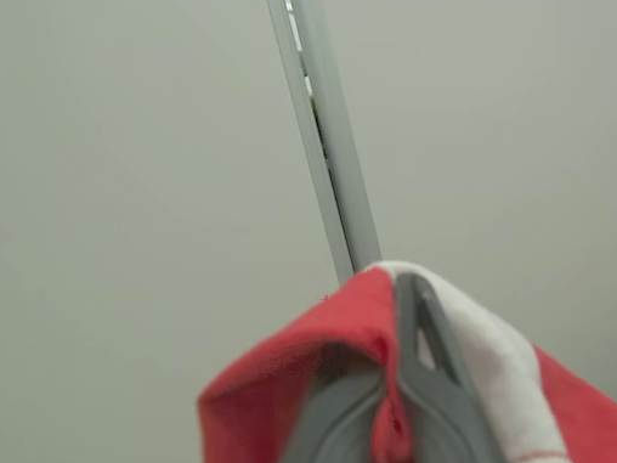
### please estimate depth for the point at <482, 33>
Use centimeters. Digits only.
78.8

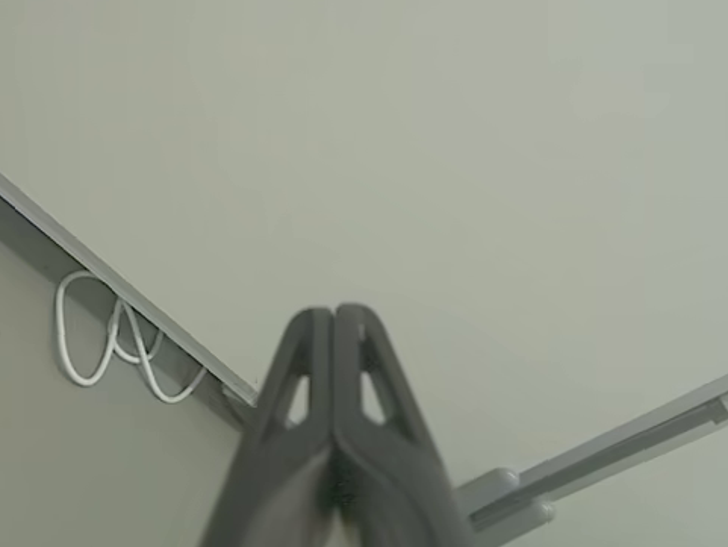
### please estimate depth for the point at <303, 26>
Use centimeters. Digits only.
63.0

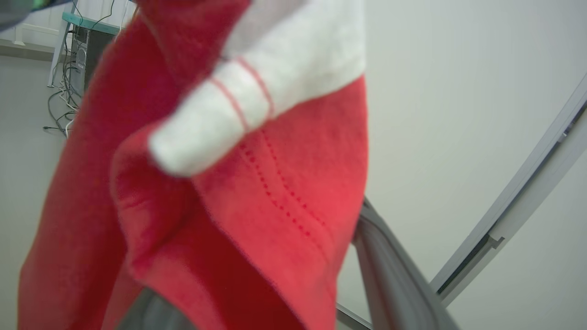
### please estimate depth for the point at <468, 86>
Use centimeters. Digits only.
46.5

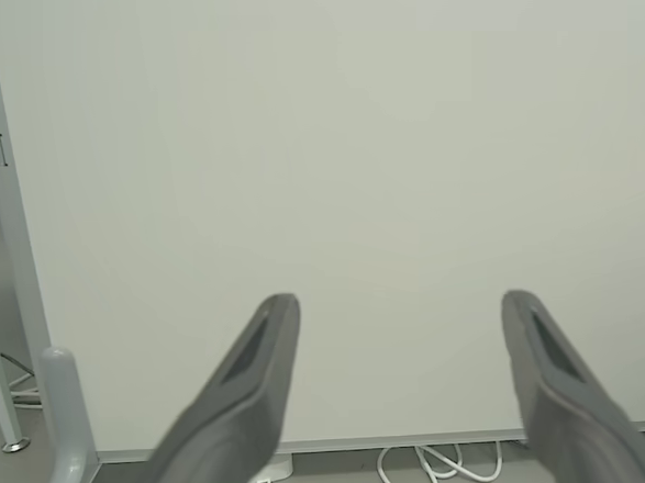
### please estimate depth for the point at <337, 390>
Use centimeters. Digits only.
74.9

